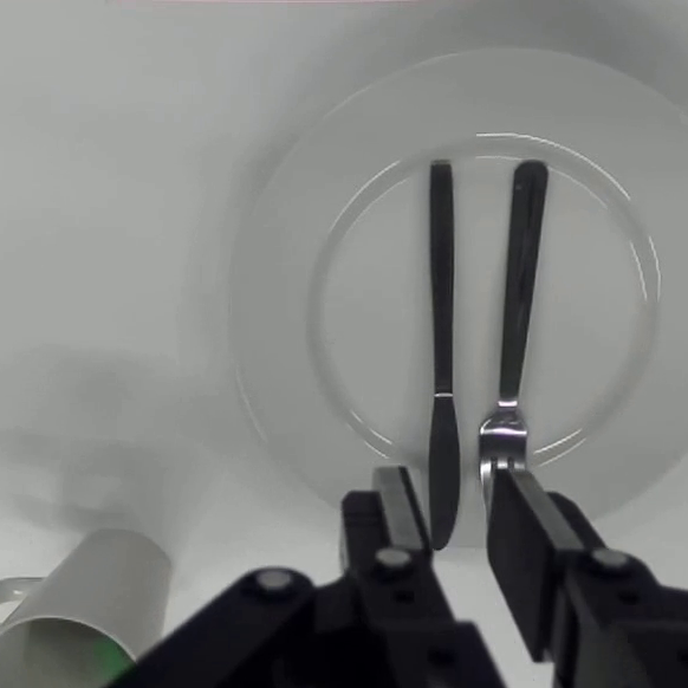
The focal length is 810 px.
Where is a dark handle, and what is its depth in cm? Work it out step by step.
Pixel: (529, 185)
Edge pixels: (506, 401), (532, 161)
Size in the image = sqrt((532 - 506)^2 + (401 - 161)^2) = 241 px
Physical size: about 12.0 cm
Depth = focal length * physical size / size in the image = 810 * 12.0 / 241 = 40.3 cm
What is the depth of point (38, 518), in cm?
49.2
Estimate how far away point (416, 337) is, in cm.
42.4
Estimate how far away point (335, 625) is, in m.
0.119
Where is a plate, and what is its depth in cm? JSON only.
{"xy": [644, 261], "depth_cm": 40.0}
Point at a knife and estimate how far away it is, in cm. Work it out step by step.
Pixel: (445, 476)
Edge pixels: (444, 161), (444, 546)
Size in the image = 546 - 161 = 385 px
Physical size: about 20.7 cm
Depth = focal length * physical size / size in the image = 810 * 20.7 / 385 = 43.6 cm
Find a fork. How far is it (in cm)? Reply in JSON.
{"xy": [502, 429], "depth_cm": 43.5}
